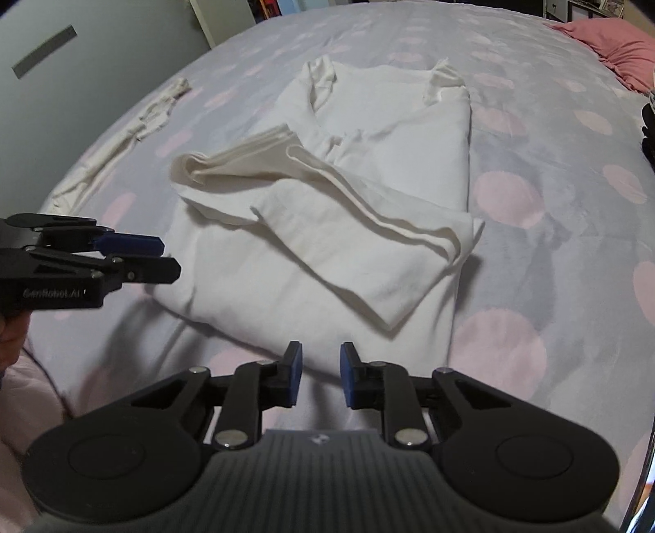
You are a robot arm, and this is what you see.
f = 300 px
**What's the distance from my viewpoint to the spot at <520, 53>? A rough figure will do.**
~43 centimetres.

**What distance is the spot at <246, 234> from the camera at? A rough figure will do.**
~21 centimetres.

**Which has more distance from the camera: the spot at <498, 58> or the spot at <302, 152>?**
The spot at <498, 58>.

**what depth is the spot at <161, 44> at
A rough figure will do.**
~133 centimetres.

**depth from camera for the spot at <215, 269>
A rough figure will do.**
~21 centimetres.

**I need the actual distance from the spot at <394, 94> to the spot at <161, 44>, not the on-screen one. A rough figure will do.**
~192 centimetres.

